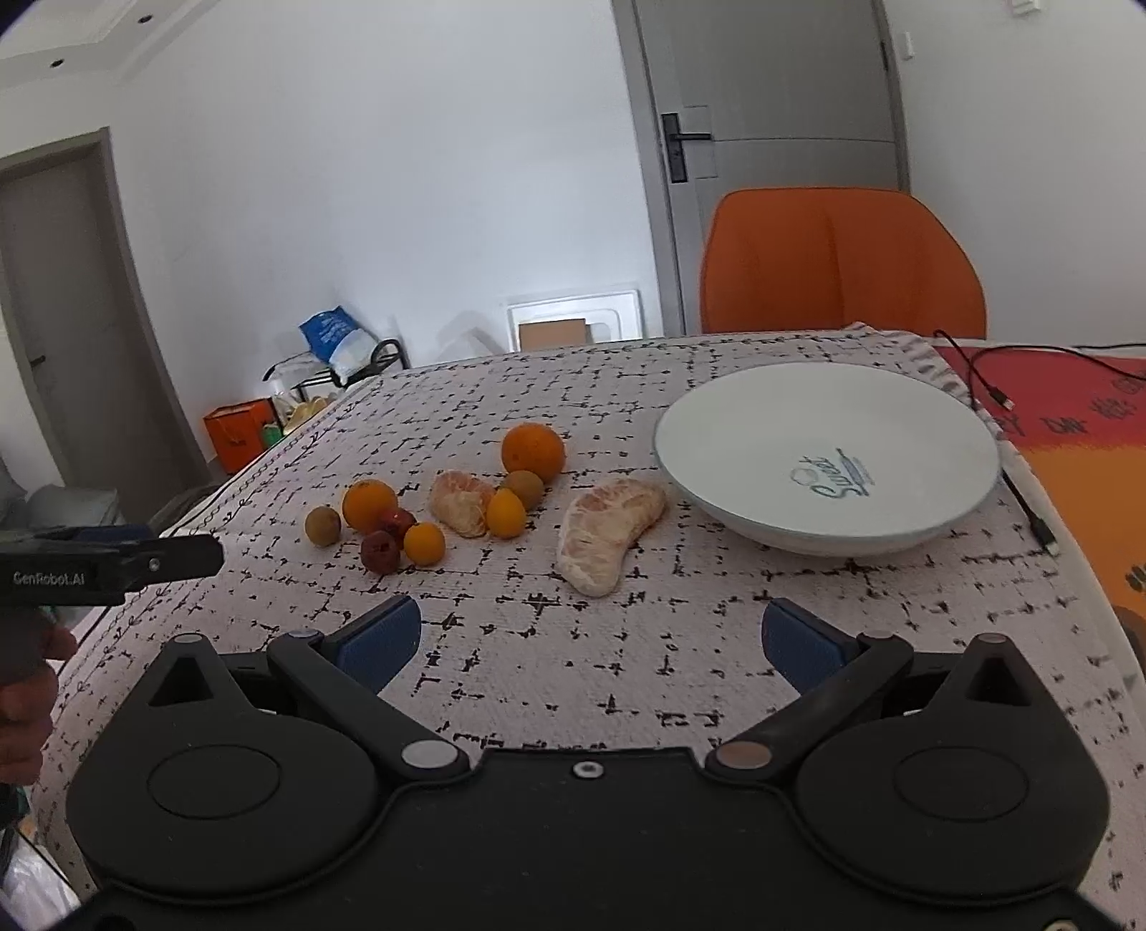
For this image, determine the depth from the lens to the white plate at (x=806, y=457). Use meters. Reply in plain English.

The distance from the camera to the white plate at (x=806, y=457) is 0.325 meters.

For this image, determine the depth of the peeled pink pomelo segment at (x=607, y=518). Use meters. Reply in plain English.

The distance from the camera to the peeled pink pomelo segment at (x=607, y=518) is 0.290 meters.

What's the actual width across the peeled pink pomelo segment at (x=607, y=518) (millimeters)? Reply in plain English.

A gripper closing on the peeled pink pomelo segment at (x=607, y=518) needs an opening of about 40 millimeters.

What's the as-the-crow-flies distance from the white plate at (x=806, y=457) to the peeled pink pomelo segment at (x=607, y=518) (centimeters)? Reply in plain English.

From the white plate at (x=806, y=457) to the peeled pink pomelo segment at (x=607, y=518) it is 13.9 centimeters.

